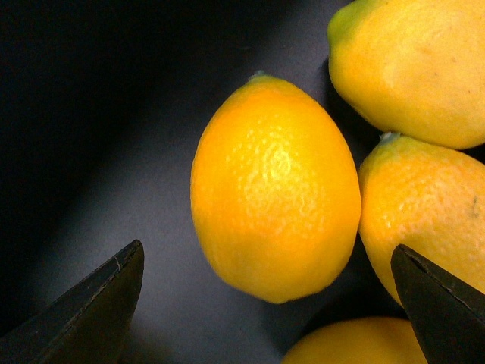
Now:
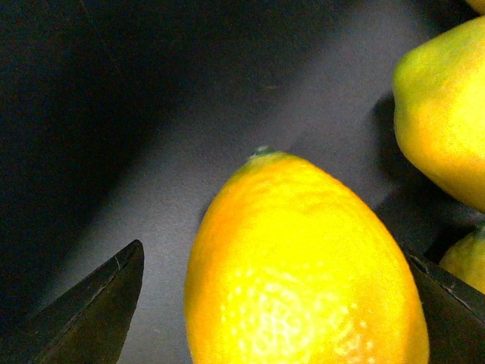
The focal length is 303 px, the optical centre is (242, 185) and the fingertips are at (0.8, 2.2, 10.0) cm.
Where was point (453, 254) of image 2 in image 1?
[364, 161]
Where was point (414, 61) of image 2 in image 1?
[337, 16]
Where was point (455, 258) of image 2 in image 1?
[365, 163]
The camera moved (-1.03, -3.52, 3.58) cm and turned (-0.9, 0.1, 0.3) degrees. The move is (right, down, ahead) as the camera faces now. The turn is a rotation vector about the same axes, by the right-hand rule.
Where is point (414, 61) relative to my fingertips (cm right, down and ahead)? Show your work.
Same point in image 1: (337, 16)
Lens distortion: small
Corrected for the turn = (337, 16) rotated by (0.9, -0.1, -0.3) degrees = (336, 9)
Disparity in x = 336 - 414 = -78 px
Pixels from centre = 336 - 242 = 94 px
Depth = (focal length * move right - pixels from centre * move ahead) / disparity = (303 * (-1.03) - 94 * 3.58) / (-78) = (-312.09 - 336.52) / (-78) = -648.61 / (-78) = 8.3 cm
Right of the camera = (x - centre x) * depth / focal length = (414 - 242) * 8.3 / 303 = 4.7 cm
Down from the camera = (y - centre y) * depth / focal length = (61 - 185) * 8.3 / 303 = -3.4 cm
From the fingertips = (right, down, depth) - fingertips = (4.7, -3.4, 8.3) - (0.8, 2.2, 10.0) = (3.9, -5.6, -1.7) cm
Is that point where the fingertips would close? no
